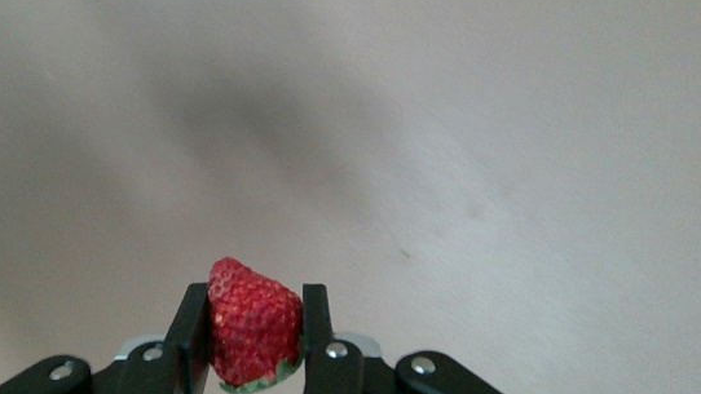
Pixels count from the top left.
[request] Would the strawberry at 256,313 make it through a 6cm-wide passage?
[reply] yes
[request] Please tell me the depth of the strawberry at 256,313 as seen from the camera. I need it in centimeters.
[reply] I'd estimate 13cm.
